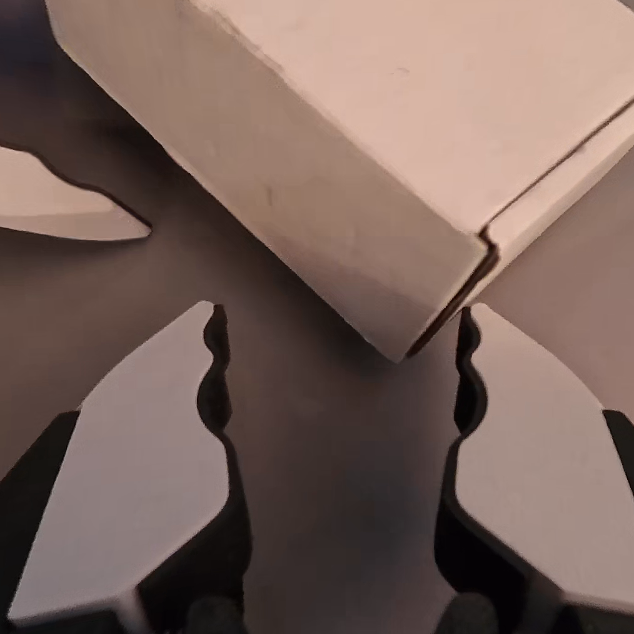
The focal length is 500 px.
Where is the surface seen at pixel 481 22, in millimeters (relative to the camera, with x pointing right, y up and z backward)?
(41, 73, -126)

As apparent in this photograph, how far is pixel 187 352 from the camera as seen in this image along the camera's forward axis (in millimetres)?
108

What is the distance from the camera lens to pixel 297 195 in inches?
5.00

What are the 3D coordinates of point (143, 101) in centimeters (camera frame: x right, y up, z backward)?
(-5.0, 6.3, -15.4)

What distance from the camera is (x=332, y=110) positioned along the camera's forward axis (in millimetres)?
105

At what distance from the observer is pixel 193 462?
8.1cm

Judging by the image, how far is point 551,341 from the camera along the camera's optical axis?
0.534 feet

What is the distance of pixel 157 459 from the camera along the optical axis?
0.082m

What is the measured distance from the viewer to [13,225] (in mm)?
156

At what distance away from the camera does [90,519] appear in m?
0.072

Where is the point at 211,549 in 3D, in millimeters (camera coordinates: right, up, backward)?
(-14, -32, -69)

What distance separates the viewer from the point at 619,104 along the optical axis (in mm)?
119
